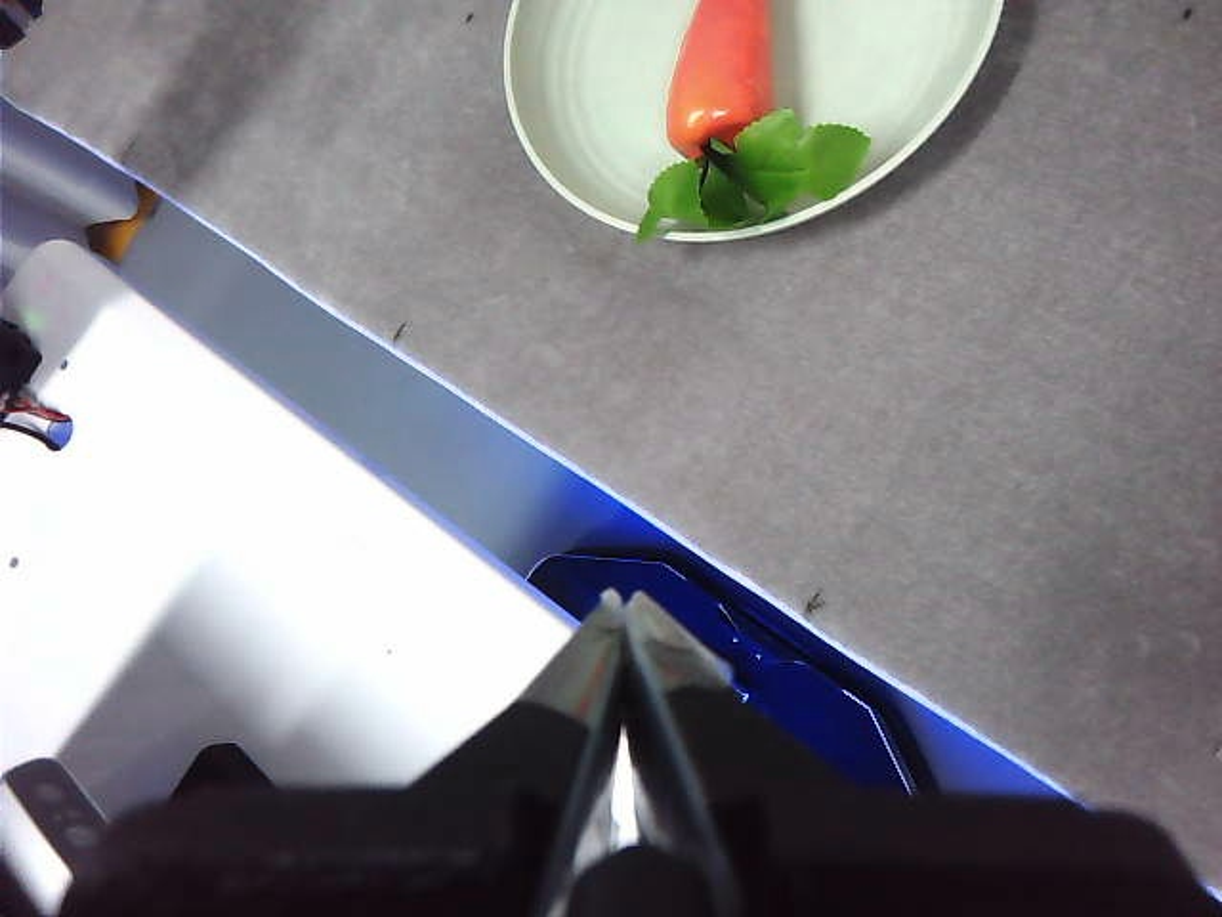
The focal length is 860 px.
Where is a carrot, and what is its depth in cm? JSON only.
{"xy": [722, 71], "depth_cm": 32.8}
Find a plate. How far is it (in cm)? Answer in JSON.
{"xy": [884, 67], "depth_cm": 34.2}
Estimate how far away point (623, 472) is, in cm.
34.8
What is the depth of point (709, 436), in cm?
33.9
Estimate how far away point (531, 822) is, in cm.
6.4
